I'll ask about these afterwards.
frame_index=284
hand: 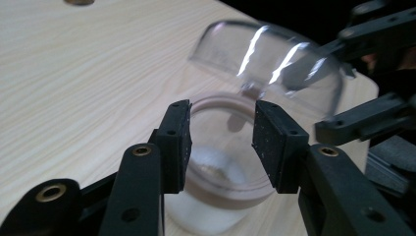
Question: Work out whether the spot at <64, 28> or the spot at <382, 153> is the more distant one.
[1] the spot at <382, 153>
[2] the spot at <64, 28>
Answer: [1]

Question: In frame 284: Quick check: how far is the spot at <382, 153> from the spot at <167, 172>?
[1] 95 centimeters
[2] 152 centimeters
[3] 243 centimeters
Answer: [2]

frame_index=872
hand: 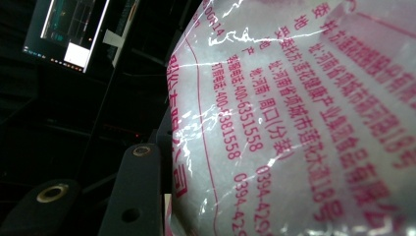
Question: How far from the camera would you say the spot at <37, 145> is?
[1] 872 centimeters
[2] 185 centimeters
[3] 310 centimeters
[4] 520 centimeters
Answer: [2]

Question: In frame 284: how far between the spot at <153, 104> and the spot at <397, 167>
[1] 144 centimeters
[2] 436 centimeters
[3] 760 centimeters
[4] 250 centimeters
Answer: [1]

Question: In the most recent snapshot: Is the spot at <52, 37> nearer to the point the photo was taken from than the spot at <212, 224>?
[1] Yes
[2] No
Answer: [2]

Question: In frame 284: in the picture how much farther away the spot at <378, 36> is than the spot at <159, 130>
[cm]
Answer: 6 centimeters

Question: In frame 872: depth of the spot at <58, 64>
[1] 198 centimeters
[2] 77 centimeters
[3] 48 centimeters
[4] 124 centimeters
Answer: [1]

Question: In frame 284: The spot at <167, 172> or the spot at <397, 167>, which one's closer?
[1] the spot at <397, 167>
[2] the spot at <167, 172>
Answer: [2]

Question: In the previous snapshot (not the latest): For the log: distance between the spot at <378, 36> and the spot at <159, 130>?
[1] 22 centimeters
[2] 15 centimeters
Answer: [2]

